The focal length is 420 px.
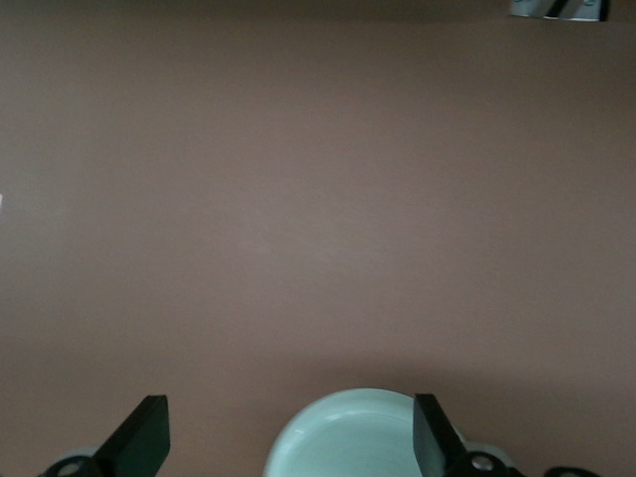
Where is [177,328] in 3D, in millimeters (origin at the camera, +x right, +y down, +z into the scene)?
(-128, 82, 375)

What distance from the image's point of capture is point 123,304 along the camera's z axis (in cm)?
38.4

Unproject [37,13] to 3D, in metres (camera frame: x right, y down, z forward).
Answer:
(-0.294, -0.236, 0.434)

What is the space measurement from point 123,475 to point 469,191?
323 mm

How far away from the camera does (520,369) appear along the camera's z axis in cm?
33.5

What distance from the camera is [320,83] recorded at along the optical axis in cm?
38.5

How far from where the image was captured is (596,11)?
36.1cm

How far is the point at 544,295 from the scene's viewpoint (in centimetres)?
34.0

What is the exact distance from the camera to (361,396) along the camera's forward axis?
0.344m

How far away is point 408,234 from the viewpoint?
35.8 centimetres

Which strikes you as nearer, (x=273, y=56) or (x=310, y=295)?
(x=310, y=295)

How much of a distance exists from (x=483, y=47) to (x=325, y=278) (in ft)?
0.818

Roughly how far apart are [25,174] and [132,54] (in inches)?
6.39

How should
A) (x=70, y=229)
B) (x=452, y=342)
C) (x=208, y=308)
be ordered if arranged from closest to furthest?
(x=452, y=342), (x=208, y=308), (x=70, y=229)

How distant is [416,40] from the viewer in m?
0.379

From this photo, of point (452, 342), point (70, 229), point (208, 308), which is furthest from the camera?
point (70, 229)

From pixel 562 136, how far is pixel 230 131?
0.294 meters

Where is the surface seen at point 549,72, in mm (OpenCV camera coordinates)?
(202, -145, 361)

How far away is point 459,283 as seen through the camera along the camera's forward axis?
0.349 metres

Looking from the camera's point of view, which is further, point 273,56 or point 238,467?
point 273,56

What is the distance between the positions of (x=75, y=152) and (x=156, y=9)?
165 mm

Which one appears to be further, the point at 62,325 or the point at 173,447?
the point at 62,325

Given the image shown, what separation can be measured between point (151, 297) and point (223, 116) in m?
0.183
